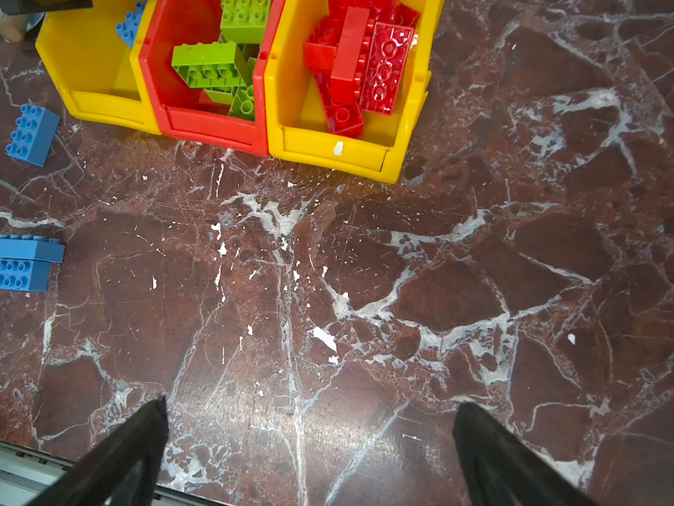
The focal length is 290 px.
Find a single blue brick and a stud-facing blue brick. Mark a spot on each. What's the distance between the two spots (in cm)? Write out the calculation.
Single blue brick: at (32, 134), depth ≈ 34.9 cm
Stud-facing blue brick: at (17, 274), depth ≈ 32.4 cm
Difference across the image ≈ 15.4 cm
Depth difference = 34.9 - 32.4 = 2.5 cm
Distance = sqrt(difference across the image^2 + depth difference^2) = sqrt(15.4^2 + 2.5^2) = 15.6 cm
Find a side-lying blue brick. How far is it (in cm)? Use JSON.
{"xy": [25, 249], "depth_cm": 31.2}
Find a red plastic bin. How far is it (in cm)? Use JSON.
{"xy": [212, 125], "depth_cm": 27.9}
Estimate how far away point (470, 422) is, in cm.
8.5
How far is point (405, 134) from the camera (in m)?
0.224
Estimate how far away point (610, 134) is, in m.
0.253
